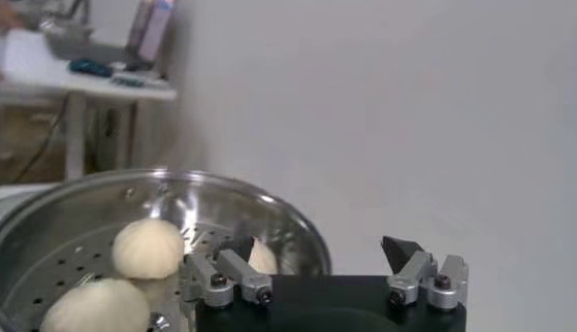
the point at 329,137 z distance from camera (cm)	60.7
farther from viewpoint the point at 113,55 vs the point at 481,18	point at 113,55
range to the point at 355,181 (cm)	56.3
